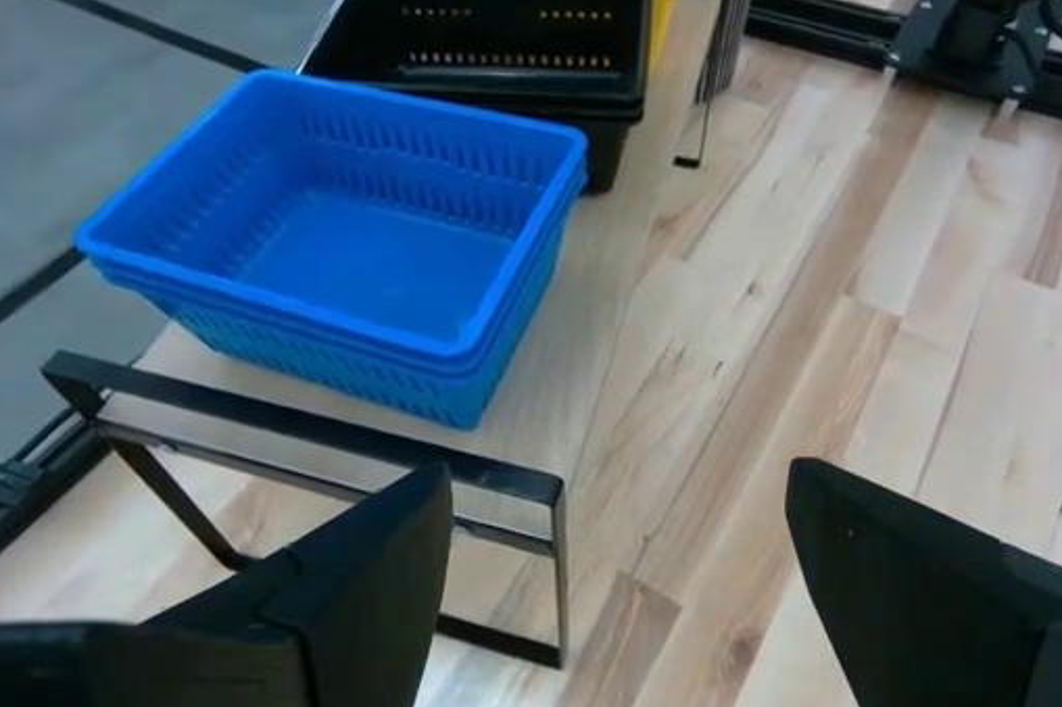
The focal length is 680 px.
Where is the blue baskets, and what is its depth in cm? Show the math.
Pixel: (351, 255)
Opposite edges: (278, 370), (369, 88)
Span in the image = sqrt((369 - 278)**2 + (370 - 88)**2) = 296 px
Real span ~ 12.6 cm
Distance = focal length * real span / span in the image = 680 * 12.6 / 296 = 28.9 cm
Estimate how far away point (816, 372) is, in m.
0.455
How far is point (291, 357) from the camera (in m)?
0.261
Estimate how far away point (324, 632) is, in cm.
6.3
